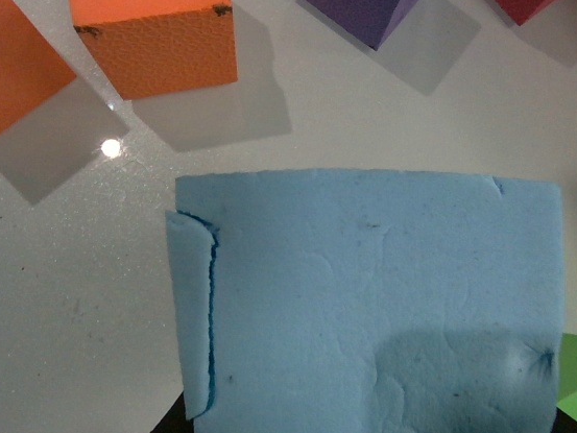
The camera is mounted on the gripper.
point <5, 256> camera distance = 198 mm
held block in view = yes
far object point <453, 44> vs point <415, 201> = point <453, 44>
